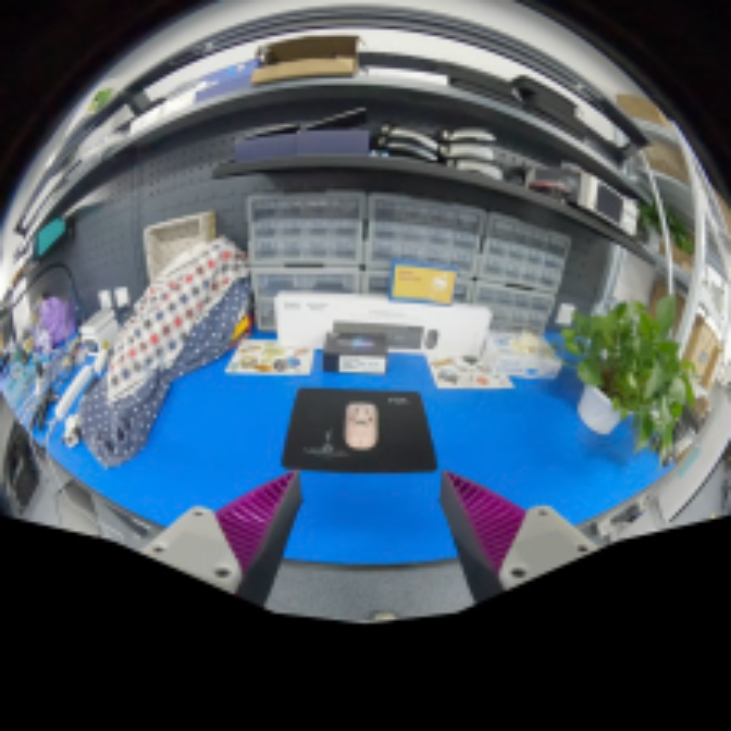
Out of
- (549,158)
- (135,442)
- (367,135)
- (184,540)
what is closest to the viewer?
(184,540)

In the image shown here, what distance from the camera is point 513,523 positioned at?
8.7 cm

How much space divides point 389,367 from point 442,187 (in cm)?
53.9

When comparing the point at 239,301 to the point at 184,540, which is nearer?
the point at 184,540

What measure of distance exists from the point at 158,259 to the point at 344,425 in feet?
2.803

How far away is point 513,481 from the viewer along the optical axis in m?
0.426

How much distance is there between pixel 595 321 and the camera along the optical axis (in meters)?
0.500

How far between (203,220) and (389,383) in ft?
2.286

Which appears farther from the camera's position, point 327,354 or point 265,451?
point 327,354

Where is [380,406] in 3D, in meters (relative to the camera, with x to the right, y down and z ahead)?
(0.028, 0.084, 0.575)

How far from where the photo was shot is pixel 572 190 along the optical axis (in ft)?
1.353

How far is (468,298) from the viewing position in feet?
2.357

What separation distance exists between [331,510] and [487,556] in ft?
1.171

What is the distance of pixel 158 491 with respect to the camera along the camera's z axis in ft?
1.143

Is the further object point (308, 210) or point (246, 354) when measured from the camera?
point (246, 354)

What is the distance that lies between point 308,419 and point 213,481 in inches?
8.48

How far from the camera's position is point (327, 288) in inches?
27.81

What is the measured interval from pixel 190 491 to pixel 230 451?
0.353 feet

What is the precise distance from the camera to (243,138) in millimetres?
431

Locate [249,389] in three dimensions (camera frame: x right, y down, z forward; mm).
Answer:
(-254, 55, 587)

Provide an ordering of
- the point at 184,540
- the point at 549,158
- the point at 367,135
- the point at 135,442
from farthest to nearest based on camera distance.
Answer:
1. the point at 549,158
2. the point at 367,135
3. the point at 135,442
4. the point at 184,540

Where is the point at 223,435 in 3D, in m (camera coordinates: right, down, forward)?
(-0.267, 0.133, 0.477)

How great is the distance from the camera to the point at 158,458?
40.3cm
